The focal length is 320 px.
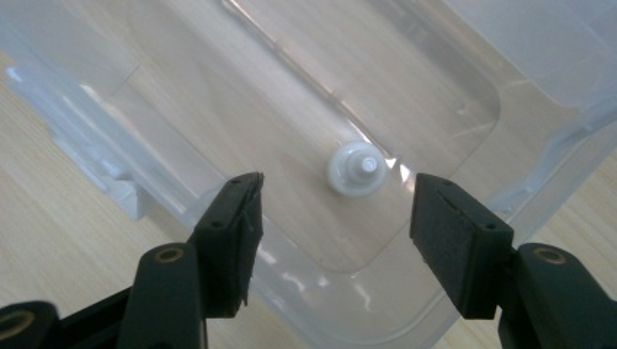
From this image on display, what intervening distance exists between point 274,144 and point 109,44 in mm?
139

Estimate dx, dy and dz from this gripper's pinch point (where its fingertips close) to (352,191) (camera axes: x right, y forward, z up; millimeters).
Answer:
(14, 52, -2)

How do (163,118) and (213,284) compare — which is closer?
(213,284)

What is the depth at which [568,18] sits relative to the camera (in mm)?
222

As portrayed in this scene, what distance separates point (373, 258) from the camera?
0.219m

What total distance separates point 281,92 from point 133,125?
108 mm

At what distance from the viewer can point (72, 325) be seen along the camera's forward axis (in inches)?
2.27

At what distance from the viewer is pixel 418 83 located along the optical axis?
222mm

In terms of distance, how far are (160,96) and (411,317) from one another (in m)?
0.234

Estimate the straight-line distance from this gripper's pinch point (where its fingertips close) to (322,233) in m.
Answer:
0.113

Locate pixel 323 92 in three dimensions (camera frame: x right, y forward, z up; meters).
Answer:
(0.011, 0.223, 0.058)

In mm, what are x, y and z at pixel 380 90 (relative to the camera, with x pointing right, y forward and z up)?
(51, 222, 59)

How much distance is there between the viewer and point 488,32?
0.223 meters

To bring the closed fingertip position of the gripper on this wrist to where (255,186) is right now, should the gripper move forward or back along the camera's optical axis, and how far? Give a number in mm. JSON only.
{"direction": "back", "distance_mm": 18}

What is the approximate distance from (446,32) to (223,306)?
23.1cm

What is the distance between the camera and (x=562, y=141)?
22.0cm

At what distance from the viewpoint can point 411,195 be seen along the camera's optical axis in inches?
8.67

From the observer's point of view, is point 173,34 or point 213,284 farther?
point 173,34

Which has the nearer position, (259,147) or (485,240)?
(485,240)

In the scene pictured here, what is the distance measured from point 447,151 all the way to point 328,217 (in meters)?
0.095

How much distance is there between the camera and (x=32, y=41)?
22.5 centimetres

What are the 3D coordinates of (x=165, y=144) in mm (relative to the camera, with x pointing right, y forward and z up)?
(-101, 223, 21)

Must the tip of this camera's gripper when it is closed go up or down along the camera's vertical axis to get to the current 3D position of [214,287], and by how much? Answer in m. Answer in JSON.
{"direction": "down", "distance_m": 0.019}

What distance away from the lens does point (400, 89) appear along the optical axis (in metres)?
0.222

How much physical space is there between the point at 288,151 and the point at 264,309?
0.111m
